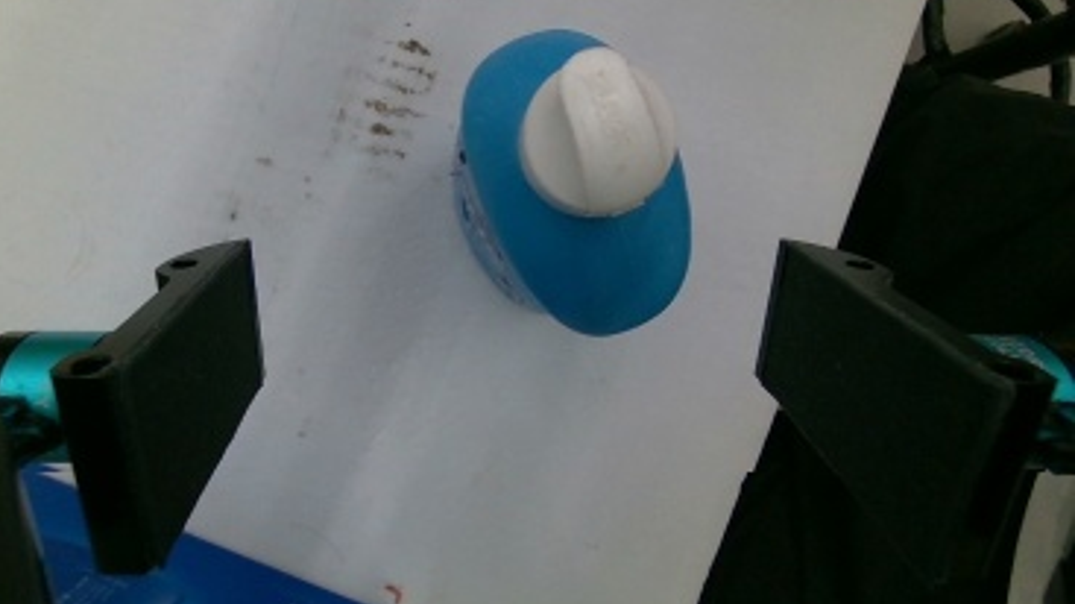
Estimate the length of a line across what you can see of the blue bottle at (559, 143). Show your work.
True span: about 8.1 cm
Endpoints: (538, 33), (598, 335)
Span in pixels = sqrt((598 - 538)^2 + (335 - 33)^2) = 308 px
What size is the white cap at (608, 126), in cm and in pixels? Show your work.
True span: about 3.1 cm
Endpoints: (550, 200), (646, 78)
Span in pixels = sqrt((646 - 550)^2 + (200 - 78)^2) = 155 px
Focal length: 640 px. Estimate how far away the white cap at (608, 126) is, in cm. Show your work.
Distance = focal length * true span / span in pixels = 640 * 3.1 / 155 = 12.8 cm
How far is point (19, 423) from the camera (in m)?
0.073
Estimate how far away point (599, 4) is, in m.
0.326
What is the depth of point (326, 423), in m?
0.320
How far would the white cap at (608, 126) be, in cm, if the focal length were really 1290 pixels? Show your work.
Distance = focal length * true span / span in pixels = 1290 * 3.1 / 155 = 25.8 cm
